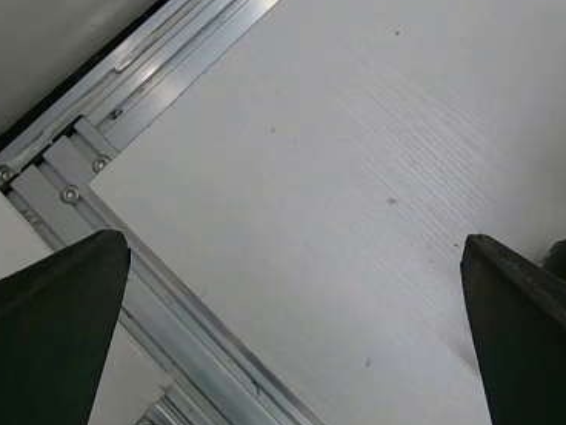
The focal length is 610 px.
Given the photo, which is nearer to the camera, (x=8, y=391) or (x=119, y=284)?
(x=8, y=391)

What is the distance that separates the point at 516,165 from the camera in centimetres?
39.7

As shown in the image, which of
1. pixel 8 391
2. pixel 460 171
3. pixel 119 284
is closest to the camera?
pixel 8 391

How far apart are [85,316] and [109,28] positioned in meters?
0.378

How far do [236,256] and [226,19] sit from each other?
6.85 inches

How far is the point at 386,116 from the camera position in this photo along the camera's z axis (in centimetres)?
40.7

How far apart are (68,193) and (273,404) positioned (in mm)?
197

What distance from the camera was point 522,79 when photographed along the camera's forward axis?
15.94 inches

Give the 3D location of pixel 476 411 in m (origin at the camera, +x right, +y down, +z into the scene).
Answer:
(0.121, 0.124, 0.377)

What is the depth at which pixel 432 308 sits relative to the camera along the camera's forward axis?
1.270 ft

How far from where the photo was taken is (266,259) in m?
0.399

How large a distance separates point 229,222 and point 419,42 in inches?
7.13

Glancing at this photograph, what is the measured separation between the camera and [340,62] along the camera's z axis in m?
0.415

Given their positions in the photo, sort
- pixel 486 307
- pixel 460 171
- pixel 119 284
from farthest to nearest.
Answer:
pixel 460 171 → pixel 119 284 → pixel 486 307

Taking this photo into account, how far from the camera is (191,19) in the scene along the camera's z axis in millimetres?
445

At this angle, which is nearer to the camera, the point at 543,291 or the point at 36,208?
the point at 543,291

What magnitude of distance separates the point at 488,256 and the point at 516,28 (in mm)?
338

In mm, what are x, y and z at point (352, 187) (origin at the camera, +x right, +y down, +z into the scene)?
(47, -17, 402)

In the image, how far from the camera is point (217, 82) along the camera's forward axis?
1.375 feet

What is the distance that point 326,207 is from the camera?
0.401 metres

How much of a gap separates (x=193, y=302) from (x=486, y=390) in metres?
0.289

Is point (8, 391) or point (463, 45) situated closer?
point (8, 391)

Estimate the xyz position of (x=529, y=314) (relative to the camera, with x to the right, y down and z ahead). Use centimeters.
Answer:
(4.2, 1.7, 10.2)
